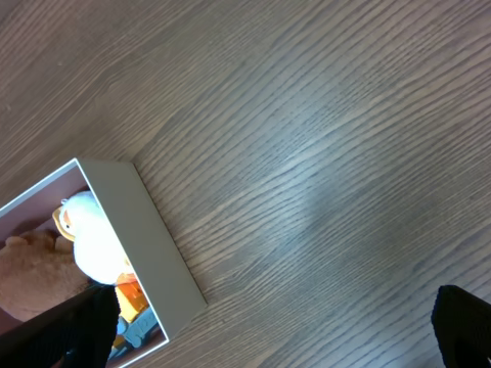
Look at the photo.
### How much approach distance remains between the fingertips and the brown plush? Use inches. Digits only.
7.5

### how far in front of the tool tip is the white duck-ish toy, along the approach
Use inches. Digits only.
8.6

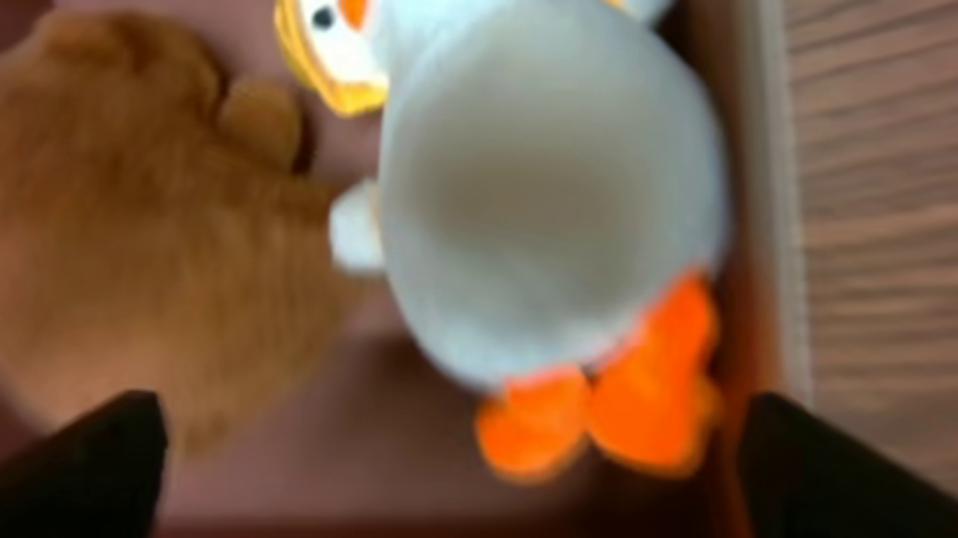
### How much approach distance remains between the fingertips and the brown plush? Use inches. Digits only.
1.7

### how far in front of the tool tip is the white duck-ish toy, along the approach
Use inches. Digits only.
1.5

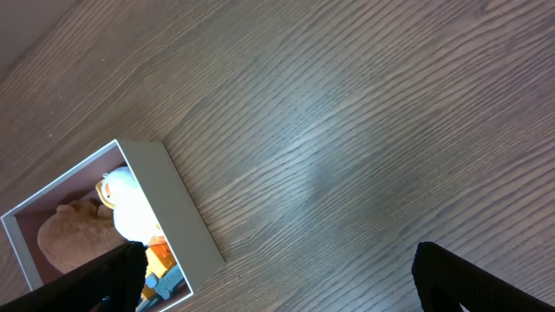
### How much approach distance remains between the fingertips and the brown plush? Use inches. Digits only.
7.6

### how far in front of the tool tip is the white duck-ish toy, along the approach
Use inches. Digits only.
8.5

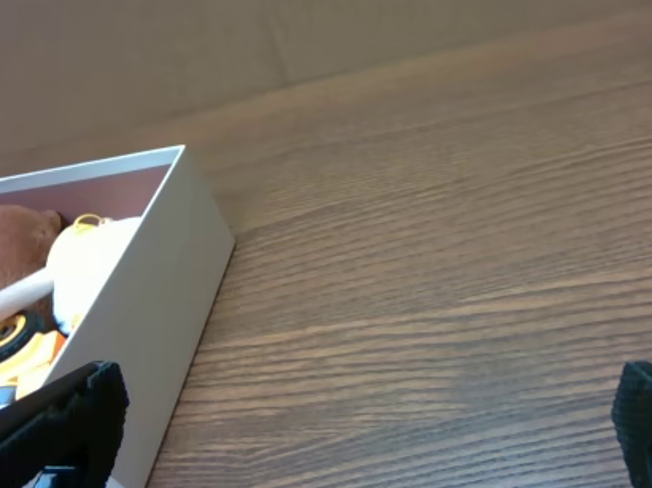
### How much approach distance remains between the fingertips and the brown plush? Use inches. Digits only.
8.3

